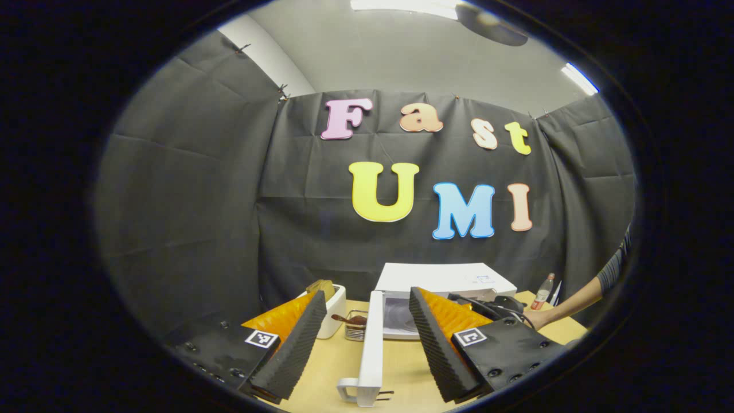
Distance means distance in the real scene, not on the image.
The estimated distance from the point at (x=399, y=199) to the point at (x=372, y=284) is 484 mm.
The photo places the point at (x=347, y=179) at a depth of 889 mm.
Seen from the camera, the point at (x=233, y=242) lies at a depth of 674 mm.
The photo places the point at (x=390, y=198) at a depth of 881 mm.
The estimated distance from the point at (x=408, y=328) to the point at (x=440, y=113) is 1289 mm.
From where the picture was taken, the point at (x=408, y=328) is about 523 mm away.
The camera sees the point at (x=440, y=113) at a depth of 940 mm.
